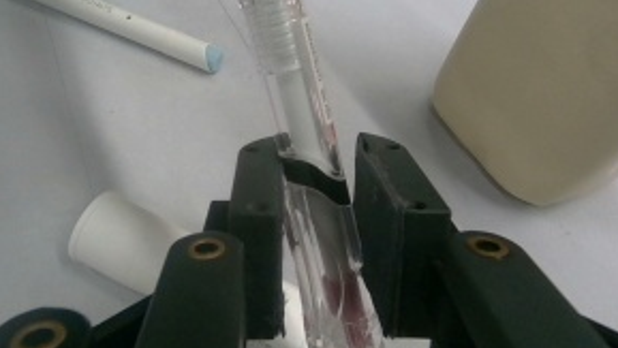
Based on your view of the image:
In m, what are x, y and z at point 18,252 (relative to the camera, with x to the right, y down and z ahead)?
(-0.097, 0.027, 0.150)

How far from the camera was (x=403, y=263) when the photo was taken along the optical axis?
0.250ft

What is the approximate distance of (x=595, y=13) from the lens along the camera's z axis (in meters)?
0.151

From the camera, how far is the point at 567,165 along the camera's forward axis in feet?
0.595

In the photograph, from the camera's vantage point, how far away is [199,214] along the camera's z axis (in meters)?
0.174

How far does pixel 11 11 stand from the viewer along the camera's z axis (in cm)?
21.5

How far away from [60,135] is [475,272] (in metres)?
0.170

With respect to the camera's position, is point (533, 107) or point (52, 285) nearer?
point (52, 285)

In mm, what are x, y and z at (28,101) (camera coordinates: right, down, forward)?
(-118, -31, 186)

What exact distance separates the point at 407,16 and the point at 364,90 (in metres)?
0.082

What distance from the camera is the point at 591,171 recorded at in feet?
0.600

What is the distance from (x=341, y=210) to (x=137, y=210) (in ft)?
0.263

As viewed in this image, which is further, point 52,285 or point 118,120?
point 118,120

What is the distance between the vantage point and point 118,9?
216 millimetres

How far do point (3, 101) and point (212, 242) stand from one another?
0.546 ft

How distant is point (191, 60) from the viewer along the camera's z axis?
0.215 meters

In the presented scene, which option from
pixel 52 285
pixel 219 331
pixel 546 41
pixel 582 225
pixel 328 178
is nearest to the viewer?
pixel 219 331
